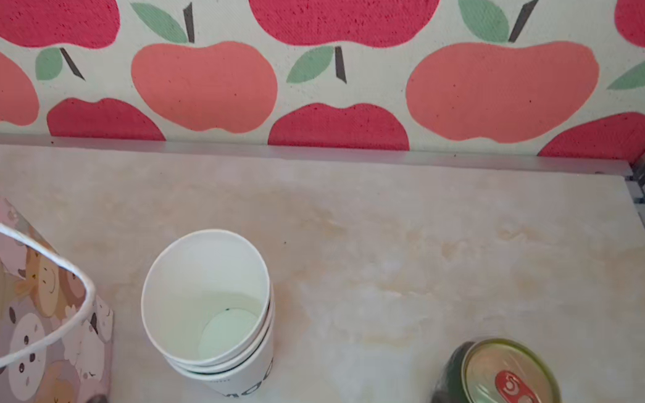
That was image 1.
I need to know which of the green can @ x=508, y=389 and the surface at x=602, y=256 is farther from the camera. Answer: the surface at x=602, y=256
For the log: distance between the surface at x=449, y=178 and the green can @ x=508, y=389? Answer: approx. 271 mm
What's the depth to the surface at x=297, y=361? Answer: approx. 389 mm
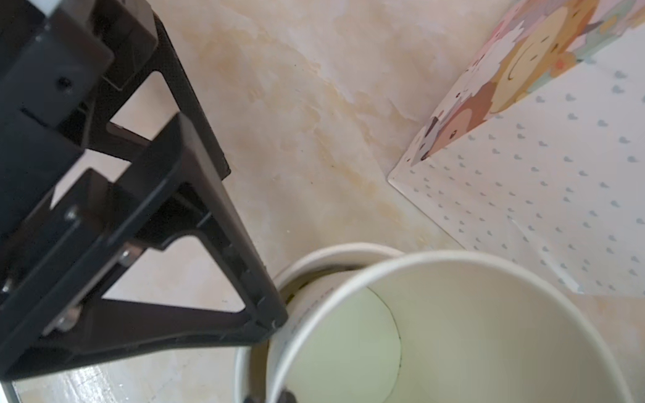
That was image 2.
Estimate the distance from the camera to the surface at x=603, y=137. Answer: approx. 163 mm
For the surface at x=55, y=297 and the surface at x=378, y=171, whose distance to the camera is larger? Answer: the surface at x=378, y=171
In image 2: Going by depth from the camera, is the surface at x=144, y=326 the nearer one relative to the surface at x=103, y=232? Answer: nope
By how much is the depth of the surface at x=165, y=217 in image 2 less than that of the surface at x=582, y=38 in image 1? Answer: 346 mm
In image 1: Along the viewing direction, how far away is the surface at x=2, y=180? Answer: approx. 507 mm
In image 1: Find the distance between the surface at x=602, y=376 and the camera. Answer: approx. 389 mm
